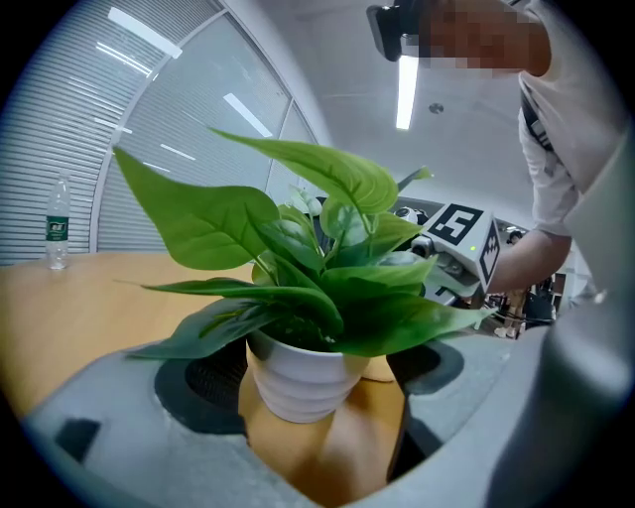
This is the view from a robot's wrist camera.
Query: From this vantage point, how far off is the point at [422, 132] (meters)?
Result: Its depth is about 2.00 metres.
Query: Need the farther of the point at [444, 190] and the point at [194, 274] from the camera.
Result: The point at [444, 190], I'd say.
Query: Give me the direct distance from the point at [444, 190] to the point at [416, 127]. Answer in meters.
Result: 1.37 metres or so.
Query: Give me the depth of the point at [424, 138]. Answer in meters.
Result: It's about 2.10 metres away.
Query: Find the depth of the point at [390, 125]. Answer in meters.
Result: Maybe 2.27 metres.
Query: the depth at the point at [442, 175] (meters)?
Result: Estimated at 2.35 metres.
